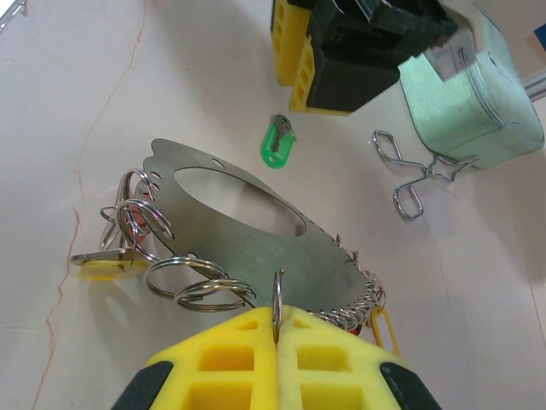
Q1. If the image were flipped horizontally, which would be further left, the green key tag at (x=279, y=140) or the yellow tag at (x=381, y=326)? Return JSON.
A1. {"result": "the yellow tag"}

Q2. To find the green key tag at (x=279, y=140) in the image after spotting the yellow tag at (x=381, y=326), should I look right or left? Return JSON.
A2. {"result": "left"}

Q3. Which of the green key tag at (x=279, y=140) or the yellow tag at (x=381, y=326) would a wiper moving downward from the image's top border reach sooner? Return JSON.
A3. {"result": "the green key tag"}

